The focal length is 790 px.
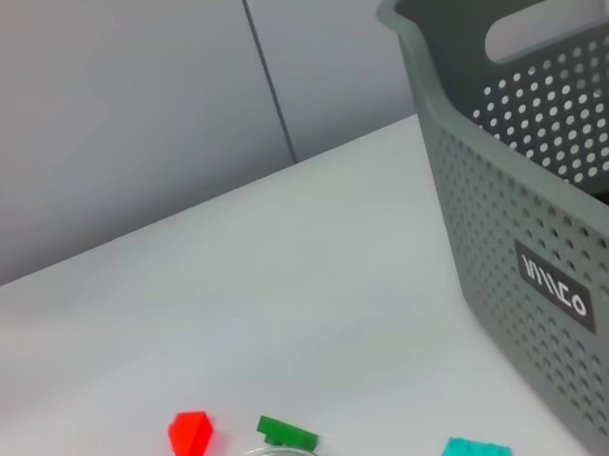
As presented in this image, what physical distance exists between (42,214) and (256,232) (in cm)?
21.3

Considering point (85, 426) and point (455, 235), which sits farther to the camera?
point (85, 426)

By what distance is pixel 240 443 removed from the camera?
457 mm

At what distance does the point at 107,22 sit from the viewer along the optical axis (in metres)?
0.678

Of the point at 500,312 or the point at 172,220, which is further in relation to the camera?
the point at 172,220

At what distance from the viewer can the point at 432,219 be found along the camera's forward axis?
23.78 inches

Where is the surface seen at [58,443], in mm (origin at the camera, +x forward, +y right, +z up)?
(507, -159, -140)

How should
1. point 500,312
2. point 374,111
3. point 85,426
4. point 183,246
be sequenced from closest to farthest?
1. point 500,312
2. point 85,426
3. point 183,246
4. point 374,111

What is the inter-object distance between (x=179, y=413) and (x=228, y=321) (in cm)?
9.1

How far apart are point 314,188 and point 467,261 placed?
281mm

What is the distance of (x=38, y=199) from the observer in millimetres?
726

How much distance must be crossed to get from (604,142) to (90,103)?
0.428m

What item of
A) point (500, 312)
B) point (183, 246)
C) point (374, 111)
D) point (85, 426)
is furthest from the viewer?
point (374, 111)

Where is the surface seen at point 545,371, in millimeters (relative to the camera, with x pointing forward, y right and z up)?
(379, 115, -69)

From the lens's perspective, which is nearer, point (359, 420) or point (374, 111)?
point (359, 420)

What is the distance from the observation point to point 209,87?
28.80 inches

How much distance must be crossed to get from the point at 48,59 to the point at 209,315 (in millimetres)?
272

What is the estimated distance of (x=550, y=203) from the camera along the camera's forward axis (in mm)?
290

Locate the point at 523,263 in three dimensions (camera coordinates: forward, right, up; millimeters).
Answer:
(353, 97, -16)

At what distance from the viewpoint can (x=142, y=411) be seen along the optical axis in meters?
0.509

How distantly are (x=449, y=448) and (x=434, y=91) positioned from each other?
17.7 centimetres

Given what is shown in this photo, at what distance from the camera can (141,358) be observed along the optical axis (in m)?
0.560

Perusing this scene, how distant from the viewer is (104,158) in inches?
28.70
